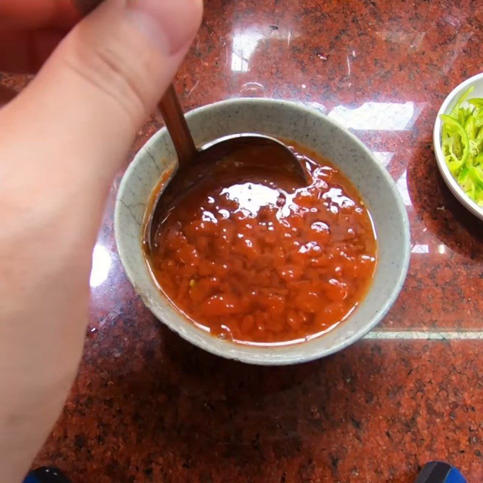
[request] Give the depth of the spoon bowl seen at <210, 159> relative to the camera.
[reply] Approx. 333 millimeters
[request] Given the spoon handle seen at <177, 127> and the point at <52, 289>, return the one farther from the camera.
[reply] The spoon handle seen at <177, 127>
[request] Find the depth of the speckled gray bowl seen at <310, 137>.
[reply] Approx. 344 millimeters
